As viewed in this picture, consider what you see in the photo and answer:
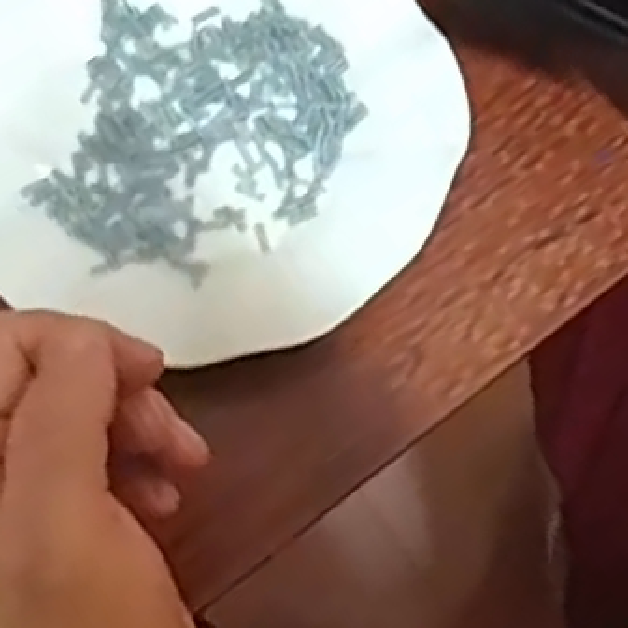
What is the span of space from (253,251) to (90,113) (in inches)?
3.26

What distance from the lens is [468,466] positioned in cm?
90.8

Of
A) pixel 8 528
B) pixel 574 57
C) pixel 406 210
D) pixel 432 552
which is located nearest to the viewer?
pixel 8 528

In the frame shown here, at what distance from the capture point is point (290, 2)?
411 mm

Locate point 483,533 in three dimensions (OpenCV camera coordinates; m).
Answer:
(0.141, 0.182, 0.905)

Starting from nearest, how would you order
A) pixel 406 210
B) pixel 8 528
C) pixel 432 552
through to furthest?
1. pixel 8 528
2. pixel 406 210
3. pixel 432 552

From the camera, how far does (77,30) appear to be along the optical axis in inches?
16.11

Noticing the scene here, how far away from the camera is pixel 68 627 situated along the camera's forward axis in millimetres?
237

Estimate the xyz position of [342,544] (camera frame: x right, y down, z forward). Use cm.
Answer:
(2.4, 19.1, 90.5)

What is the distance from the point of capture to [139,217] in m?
0.389

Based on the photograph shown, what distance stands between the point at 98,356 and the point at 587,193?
21.6 cm

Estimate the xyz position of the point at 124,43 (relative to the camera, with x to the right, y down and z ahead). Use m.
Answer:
(-0.073, -0.104, 0.409)

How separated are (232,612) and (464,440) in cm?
23.4

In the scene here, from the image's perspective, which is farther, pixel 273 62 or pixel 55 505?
pixel 273 62

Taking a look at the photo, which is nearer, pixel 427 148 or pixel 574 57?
pixel 427 148

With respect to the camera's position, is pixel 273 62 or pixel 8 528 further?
pixel 273 62

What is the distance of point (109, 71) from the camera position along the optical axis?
16.01 inches

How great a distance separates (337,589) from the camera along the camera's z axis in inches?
35.38

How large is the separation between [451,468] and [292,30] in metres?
0.567

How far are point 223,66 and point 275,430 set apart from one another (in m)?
0.140

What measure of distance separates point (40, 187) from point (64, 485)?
0.171m

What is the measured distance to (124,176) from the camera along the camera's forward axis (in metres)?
0.396

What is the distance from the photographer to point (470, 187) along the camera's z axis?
0.413 meters
